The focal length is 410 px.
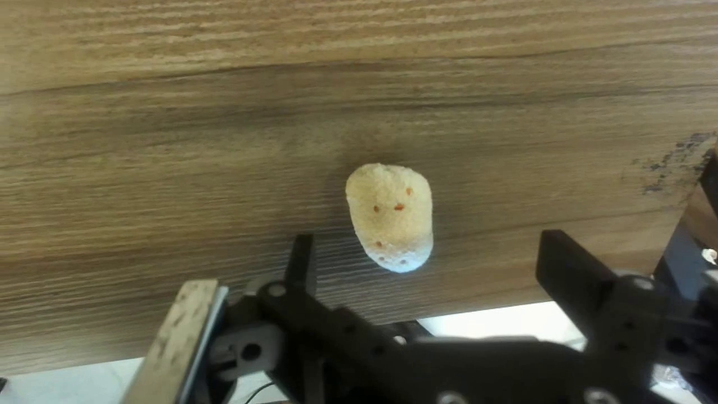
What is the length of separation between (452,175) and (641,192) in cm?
11.9

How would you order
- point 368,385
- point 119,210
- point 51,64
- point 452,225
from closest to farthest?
1. point 368,385
2. point 51,64
3. point 119,210
4. point 452,225

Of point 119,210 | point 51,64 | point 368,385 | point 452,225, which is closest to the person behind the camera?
point 368,385

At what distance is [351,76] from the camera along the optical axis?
0.569ft

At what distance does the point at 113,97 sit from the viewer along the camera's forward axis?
6.36 inches

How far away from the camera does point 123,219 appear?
189 millimetres

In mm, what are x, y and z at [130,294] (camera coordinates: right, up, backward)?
(-116, -47, -211)

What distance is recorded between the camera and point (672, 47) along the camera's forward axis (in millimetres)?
193

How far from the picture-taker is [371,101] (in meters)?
0.18

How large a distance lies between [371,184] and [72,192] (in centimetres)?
12.9

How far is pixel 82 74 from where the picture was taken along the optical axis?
15.5 centimetres

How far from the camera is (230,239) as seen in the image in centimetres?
20.5

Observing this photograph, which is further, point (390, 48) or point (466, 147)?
point (466, 147)

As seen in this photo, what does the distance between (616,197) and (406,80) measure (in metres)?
0.15

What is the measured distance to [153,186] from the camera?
7.22 inches

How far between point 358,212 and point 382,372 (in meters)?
0.11

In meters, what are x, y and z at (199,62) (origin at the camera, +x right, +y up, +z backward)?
(-0.062, 0.055, -0.160)

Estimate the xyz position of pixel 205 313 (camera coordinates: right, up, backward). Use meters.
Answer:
(-0.038, -0.028, -0.103)

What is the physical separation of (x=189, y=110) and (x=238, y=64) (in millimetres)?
28

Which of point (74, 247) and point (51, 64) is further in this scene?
point (74, 247)

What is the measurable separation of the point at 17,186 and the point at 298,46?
13.2 centimetres

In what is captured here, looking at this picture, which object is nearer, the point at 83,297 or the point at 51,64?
the point at 51,64

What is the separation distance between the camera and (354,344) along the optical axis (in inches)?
3.49
